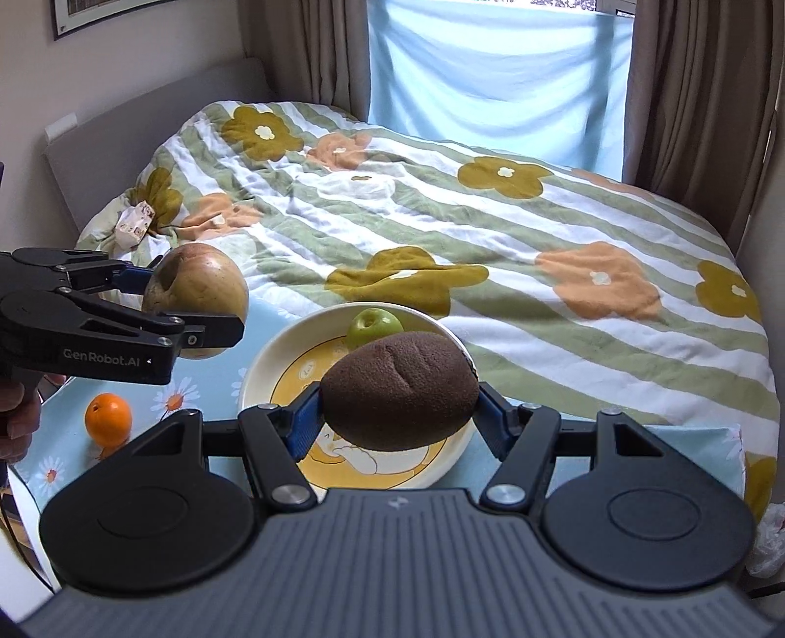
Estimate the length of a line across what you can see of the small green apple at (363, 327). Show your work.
Physical span ≈ 4.5 cm
Opposite edges: (346, 334), (394, 316)
Span in the image = sqrt((394 - 346)^2 + (334 - 316)^2) = 51 px
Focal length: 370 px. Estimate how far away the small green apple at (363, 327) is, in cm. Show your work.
Depth = focal length * physical span / span in the image = 370 * 4.5 / 51 = 32.6 cm
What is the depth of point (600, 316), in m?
0.606
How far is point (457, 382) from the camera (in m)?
0.119
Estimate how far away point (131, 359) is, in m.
0.111
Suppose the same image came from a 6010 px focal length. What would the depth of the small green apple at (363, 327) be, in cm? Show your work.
Depth = focal length * physical span / span in the image = 6010 * 4.5 / 51 = 530.3 cm
